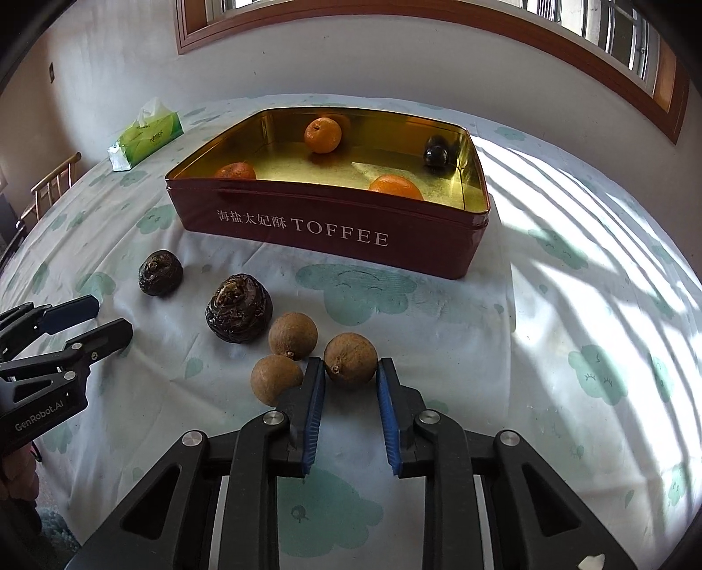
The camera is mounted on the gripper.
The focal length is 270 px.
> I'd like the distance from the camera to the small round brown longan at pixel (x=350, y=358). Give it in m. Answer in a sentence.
In this image, the depth of the small round brown longan at pixel (x=350, y=358) is roughly 0.111 meters.
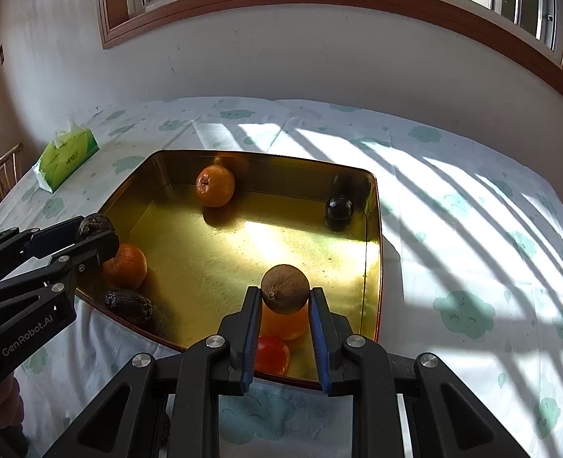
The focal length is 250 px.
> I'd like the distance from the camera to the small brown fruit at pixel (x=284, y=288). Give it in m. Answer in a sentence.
In this image, the depth of the small brown fruit at pixel (x=284, y=288) is roughly 0.111 meters.
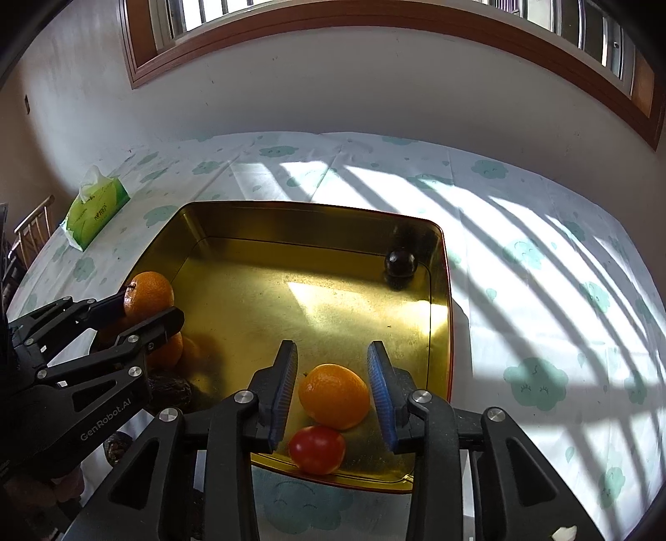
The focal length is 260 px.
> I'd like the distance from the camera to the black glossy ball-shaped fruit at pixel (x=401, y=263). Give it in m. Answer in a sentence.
In this image, the depth of the black glossy ball-shaped fruit at pixel (x=401, y=263) is roughly 0.195 meters.
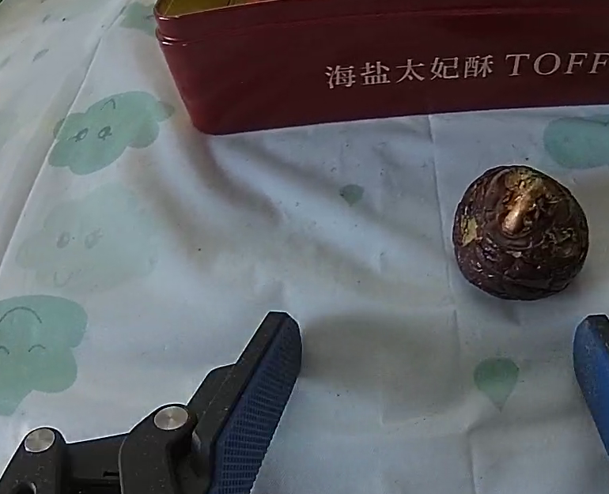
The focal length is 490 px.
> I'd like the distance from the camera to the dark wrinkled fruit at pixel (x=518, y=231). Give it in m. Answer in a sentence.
In this image, the depth of the dark wrinkled fruit at pixel (x=518, y=231) is roughly 0.111 meters.
